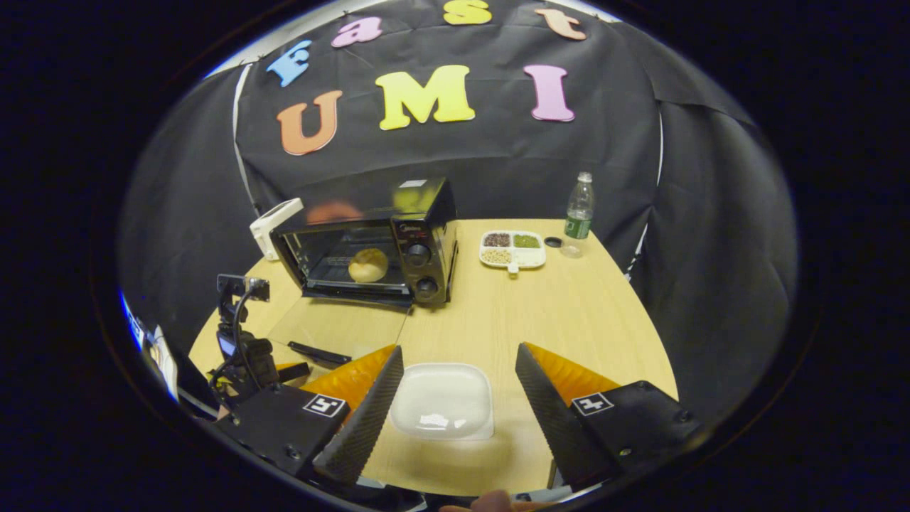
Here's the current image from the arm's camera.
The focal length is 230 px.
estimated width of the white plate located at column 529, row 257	15.6 centimetres
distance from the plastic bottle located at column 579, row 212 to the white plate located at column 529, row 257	16.3 centimetres
